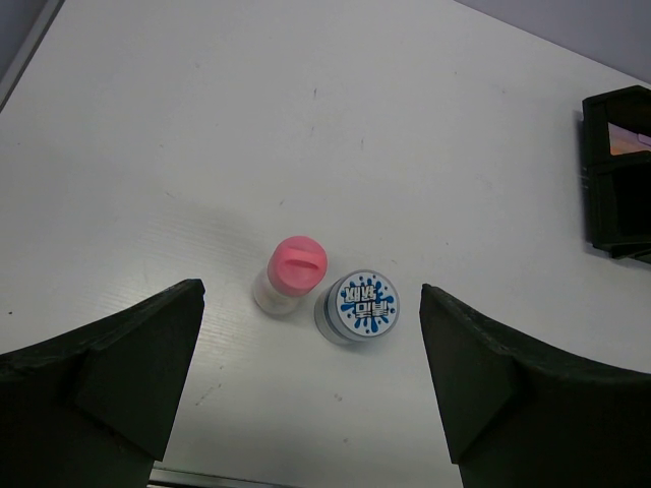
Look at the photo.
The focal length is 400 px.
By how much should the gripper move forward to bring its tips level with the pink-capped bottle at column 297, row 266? 9.1 centimetres.
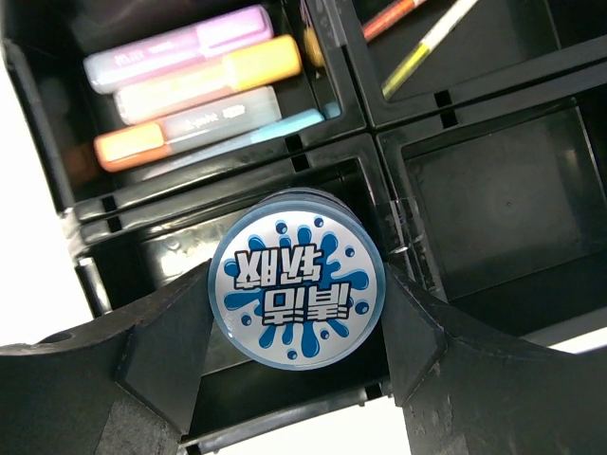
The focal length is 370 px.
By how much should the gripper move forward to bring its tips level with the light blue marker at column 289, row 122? 11.4 centimetres.
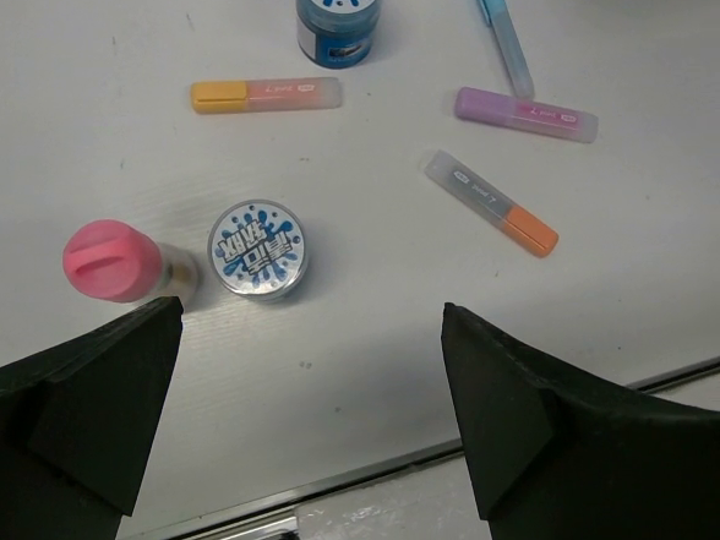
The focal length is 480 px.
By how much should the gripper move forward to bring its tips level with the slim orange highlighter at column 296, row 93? 25.7 centimetres.
